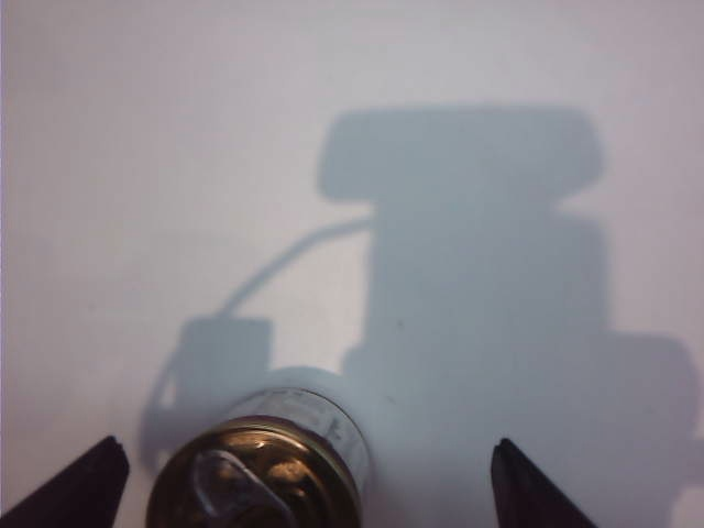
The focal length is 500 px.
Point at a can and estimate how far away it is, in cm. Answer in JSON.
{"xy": [265, 446], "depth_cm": 12.5}
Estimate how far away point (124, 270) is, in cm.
17.1
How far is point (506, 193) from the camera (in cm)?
15.6
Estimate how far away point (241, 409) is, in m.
0.152
